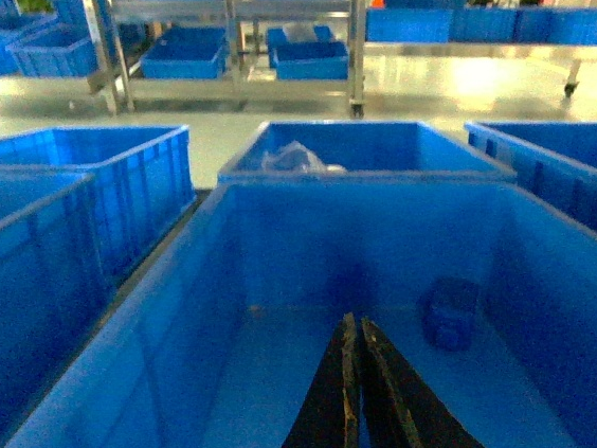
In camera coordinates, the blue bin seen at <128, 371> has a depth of 205 millimetres.
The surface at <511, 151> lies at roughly 691 millimetres from the camera.
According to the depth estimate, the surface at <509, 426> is 333 millimetres from the camera.
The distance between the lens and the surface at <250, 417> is 353 millimetres.
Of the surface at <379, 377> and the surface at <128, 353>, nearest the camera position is the surface at <379, 377>.
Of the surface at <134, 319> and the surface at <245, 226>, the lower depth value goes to the surface at <134, 319>.
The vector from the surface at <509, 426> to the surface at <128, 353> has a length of 301 millimetres.
